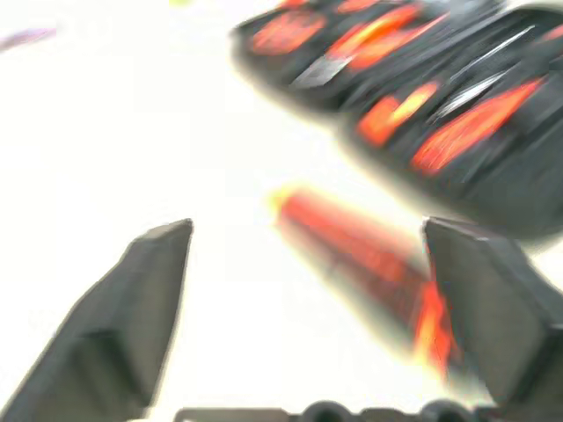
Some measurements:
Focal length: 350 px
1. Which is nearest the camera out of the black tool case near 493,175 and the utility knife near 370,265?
the utility knife
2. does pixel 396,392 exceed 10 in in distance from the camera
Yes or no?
No
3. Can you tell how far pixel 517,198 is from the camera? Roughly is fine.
It's about 17 cm away.
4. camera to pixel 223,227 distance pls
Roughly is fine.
Estimated at 17 cm.
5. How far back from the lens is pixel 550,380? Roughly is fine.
Pixel 550,380 sits about 6 cm away.
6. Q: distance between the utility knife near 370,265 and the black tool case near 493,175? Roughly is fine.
Just about 8 cm.
